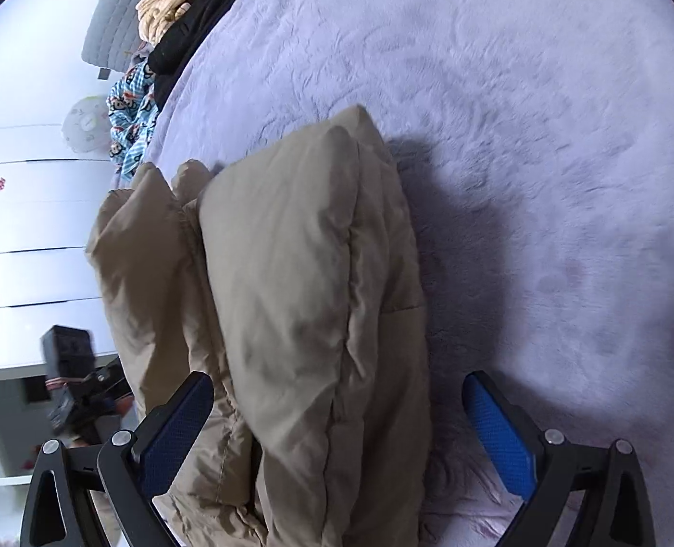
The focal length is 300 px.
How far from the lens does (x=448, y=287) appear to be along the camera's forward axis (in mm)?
123

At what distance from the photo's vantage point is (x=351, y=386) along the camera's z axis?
0.298 feet

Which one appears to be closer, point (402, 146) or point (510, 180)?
point (510, 180)

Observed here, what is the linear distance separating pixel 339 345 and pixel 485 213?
79 millimetres

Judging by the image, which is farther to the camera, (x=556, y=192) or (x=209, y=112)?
(x=209, y=112)

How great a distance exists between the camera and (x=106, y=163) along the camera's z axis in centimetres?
166.2

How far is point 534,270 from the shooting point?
96 mm

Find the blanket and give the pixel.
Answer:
[537, 154]

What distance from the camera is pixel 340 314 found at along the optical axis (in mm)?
92

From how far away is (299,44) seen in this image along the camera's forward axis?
0.195 m

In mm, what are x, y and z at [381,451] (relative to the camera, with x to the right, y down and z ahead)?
(17, 69, 99)

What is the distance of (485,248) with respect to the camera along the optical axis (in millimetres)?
111

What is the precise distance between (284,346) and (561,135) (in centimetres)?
13.5

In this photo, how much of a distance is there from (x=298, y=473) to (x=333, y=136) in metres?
0.118

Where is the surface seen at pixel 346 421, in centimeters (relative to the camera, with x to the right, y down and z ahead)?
(0.3, 4.9, 9.0)

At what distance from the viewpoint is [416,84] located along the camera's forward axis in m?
0.128

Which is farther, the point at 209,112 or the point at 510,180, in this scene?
the point at 209,112

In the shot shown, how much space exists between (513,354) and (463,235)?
54mm
